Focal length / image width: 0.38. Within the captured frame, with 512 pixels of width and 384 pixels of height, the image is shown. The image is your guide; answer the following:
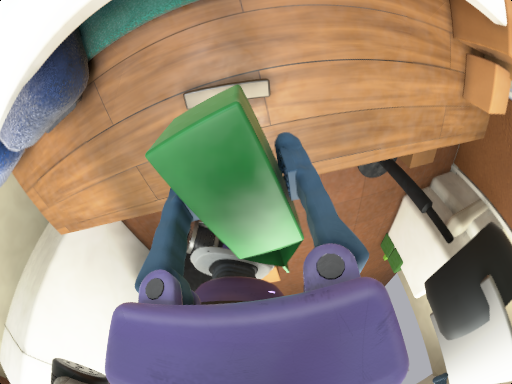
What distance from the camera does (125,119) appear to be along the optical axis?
0.37 m

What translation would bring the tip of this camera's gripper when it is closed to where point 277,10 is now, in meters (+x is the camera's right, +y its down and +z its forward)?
(0.054, -0.333, 0.121)

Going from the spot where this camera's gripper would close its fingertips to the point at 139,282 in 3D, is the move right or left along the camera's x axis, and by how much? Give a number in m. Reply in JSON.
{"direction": "left", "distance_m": 0.038}

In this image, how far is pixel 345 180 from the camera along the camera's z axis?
4.811ft

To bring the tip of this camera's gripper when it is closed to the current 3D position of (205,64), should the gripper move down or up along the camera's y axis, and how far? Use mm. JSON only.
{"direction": "up", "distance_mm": 236}

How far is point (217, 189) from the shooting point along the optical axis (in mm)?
89

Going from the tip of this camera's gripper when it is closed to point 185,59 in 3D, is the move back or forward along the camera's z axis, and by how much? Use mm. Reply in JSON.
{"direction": "forward", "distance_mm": 173}

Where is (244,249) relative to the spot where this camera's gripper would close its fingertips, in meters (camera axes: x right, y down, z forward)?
(0.004, 0.059, -0.009)

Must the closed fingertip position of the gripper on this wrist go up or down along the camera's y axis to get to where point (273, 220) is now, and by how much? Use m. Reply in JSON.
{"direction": "down", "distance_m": 0.036}

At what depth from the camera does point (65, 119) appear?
31.9cm

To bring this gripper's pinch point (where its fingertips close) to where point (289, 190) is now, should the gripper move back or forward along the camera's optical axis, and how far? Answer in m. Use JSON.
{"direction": "back", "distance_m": 0.027}

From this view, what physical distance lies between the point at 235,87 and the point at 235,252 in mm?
103

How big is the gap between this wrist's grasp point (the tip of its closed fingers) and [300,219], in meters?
1.67

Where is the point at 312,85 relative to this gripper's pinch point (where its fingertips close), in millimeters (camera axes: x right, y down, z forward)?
(136, -213, 231)

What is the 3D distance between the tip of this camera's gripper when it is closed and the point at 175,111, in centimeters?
33.5

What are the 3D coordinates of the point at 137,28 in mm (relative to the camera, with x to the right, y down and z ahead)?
(-243, -336, 238)

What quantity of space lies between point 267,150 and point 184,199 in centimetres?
4.9

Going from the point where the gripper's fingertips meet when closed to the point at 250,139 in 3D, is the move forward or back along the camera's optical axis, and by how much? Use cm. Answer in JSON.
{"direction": "back", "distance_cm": 5.9}

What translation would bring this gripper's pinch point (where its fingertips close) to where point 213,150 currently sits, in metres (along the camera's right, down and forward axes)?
(-0.006, 0.004, -0.058)

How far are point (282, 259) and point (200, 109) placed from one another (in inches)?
5.18
